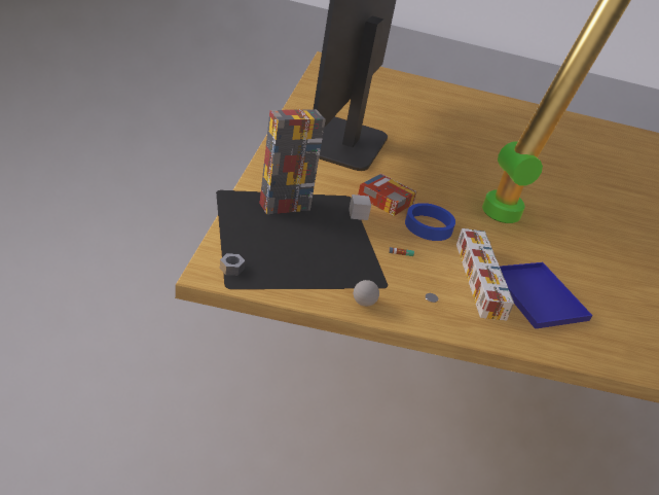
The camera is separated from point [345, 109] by 1545 millimetres.
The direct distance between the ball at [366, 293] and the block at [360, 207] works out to 253 millimetres.
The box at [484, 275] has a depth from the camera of 977 millimetres.
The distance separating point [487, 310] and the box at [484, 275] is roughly 67 millimetres.
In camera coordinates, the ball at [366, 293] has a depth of 901 millimetres.
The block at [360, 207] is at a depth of 1111 millimetres.
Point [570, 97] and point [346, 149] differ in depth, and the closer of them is point [570, 97].
